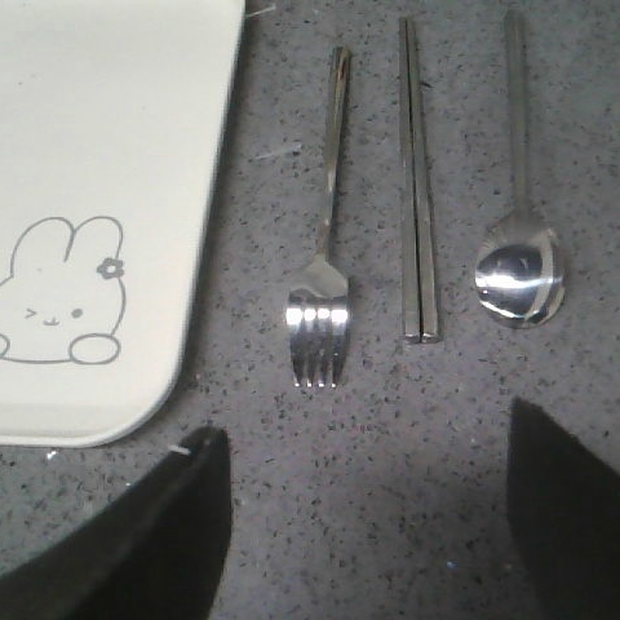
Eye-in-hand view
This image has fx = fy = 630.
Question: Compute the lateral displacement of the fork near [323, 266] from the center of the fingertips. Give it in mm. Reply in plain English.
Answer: Relative to the jaws, the side-to-side position of the fork near [323, 266] is 20 millimetres to the left.

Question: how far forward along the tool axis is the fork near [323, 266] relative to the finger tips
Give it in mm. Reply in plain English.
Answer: To be level with the fork near [323, 266], the gripper must still advance 161 millimetres.

